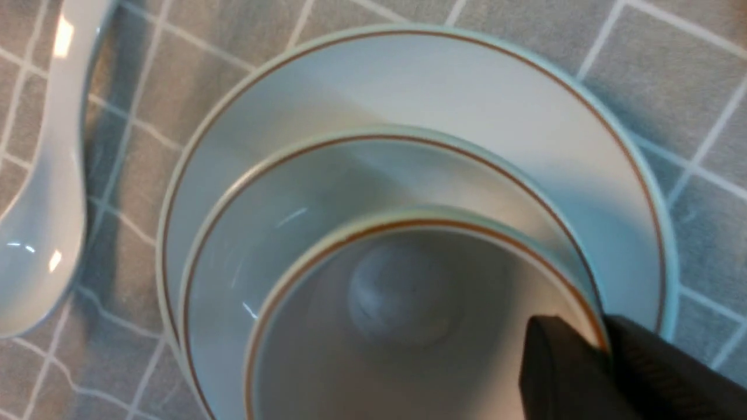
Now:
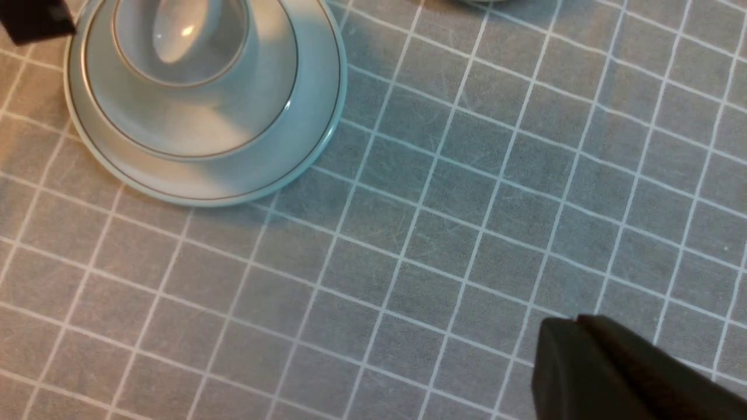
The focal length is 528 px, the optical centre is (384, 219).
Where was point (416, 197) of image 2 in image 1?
out of view
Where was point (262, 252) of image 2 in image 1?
out of view
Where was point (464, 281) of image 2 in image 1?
out of view
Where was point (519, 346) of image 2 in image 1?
out of view
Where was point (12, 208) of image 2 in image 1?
out of view
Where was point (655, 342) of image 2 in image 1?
out of view
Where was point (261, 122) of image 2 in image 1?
out of view
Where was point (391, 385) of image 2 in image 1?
out of view
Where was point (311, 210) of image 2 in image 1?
out of view
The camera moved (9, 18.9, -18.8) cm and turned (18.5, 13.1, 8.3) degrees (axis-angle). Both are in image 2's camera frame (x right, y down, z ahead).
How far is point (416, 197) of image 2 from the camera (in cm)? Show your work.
Same point in image 1: out of view, so can't triangulate
Estimated depth ≈ 37.9 cm
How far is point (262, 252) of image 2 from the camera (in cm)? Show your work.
Same point in image 1: out of view, so can't triangulate
Estimated depth ≈ 36.3 cm
